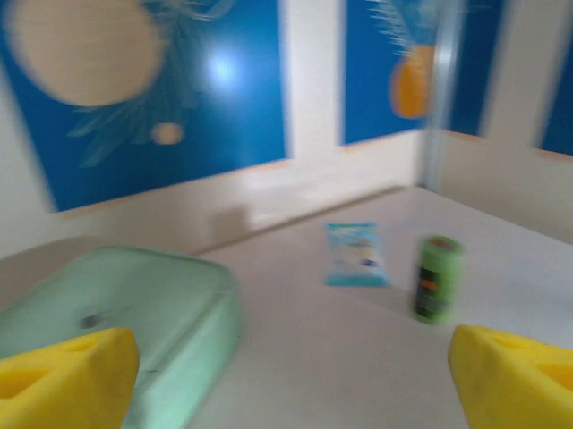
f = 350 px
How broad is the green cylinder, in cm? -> 4.6 cm.
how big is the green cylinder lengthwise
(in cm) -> 11.1 cm.
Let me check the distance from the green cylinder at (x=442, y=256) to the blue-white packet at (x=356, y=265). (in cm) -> 17.2 cm.
